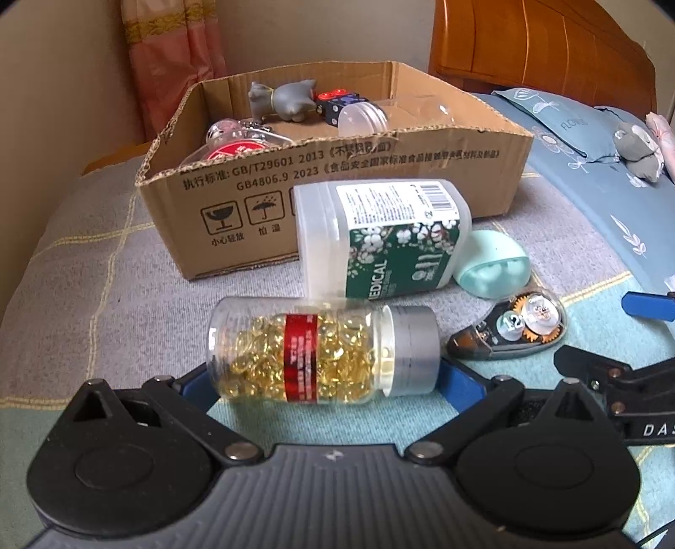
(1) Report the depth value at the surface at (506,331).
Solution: It's roughly 155 millimetres from the lens.
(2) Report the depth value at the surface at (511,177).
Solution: It's roughly 196 millimetres from the lens.
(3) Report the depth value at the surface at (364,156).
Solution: It's roughly 157 millimetres from the lens.
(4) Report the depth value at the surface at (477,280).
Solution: It's roughly 172 millimetres from the lens.
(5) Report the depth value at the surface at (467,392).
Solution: It's roughly 103 millimetres from the lens.
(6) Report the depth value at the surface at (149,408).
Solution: It's roughly 78 millimetres from the lens.
